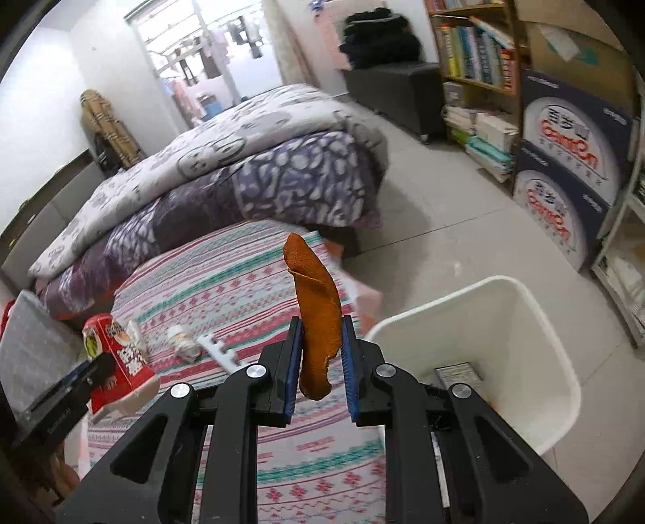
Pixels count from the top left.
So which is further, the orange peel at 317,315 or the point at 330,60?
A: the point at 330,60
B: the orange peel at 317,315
A
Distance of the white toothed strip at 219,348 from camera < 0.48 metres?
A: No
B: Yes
B
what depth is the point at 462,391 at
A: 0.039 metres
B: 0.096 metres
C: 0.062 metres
C
